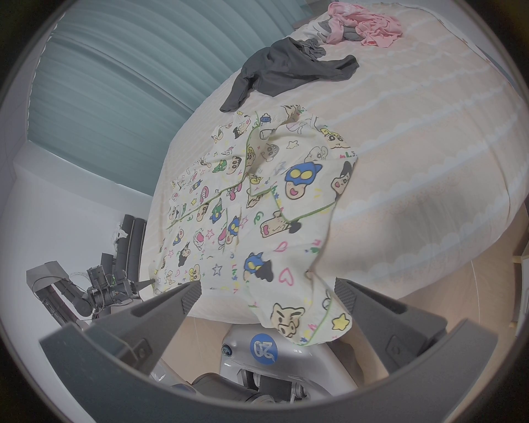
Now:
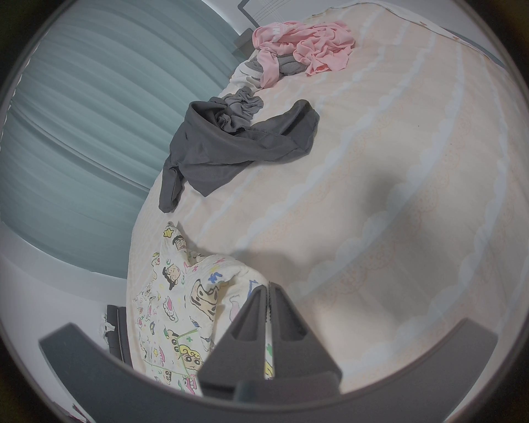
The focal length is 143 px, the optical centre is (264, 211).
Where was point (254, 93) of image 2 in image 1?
[319, 45]
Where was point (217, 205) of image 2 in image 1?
[285, 98]
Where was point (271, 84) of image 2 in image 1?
[334, 42]
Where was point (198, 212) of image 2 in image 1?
[266, 103]
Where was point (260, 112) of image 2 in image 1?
[322, 57]
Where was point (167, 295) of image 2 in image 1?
[230, 147]
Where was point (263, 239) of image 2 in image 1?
[315, 106]
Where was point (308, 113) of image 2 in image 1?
[353, 63]
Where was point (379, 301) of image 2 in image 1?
[369, 124]
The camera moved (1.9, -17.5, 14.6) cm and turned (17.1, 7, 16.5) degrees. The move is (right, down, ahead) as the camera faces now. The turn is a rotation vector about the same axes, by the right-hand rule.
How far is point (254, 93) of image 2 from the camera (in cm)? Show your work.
Match in image 1: (319, 45)
Lens distortion: too large to triangulate
Estimated depth ≈ 34.9 cm
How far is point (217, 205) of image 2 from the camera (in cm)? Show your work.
Match in image 1: (285, 98)
Lens distortion: too large to triangulate
Estimated depth ≈ 22.8 cm
